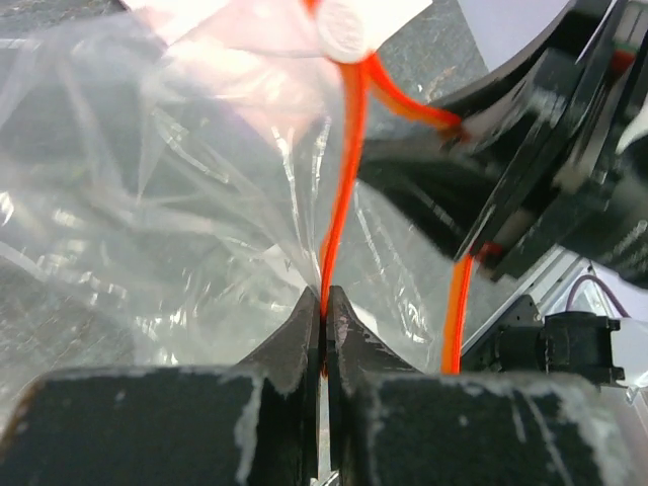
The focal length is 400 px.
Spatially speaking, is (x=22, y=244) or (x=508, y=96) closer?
(x=508, y=96)

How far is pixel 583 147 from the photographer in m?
0.11

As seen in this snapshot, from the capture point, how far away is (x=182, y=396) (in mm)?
32

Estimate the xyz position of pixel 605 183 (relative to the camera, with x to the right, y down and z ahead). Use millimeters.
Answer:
(76, -16, 108)

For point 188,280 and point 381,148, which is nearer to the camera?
point 381,148

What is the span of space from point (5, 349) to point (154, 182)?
155 millimetres

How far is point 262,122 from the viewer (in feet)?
1.28

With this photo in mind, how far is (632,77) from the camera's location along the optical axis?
109mm

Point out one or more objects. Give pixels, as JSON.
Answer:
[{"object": "orange zipper", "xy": [342, 203]}]

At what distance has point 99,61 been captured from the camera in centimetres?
32.4

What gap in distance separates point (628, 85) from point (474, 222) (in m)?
0.07

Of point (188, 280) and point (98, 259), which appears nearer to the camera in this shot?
point (98, 259)

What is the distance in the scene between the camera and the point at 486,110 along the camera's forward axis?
5.95 inches

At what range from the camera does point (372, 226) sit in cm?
44.9

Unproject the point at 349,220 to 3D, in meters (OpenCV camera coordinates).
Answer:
(0.021, -0.024, 0.434)

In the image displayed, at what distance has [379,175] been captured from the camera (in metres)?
0.19

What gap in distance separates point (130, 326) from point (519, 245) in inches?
10.99

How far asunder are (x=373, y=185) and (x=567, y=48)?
9.9cm
